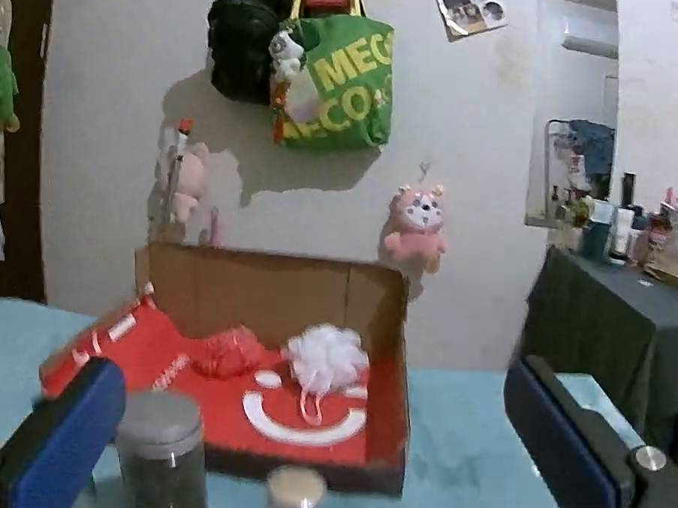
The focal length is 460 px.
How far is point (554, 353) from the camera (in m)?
1.118
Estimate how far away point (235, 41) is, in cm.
114.8
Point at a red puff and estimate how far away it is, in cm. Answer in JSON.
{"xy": [229, 350], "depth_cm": 51.7}
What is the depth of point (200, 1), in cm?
135.3
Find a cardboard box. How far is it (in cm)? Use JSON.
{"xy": [270, 281], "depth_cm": 59.4}
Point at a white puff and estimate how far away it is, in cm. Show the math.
Location: (325, 358)
Opposite edges: (291, 372), (361, 344)
Apparent size = sqrt((361 - 291)^2 + (372 - 344)^2) = 75 px
Real size ≈ 8.8 cm
Depth = focal length * real size / apparent size = 460 * 8.8 / 75 = 54.0 cm
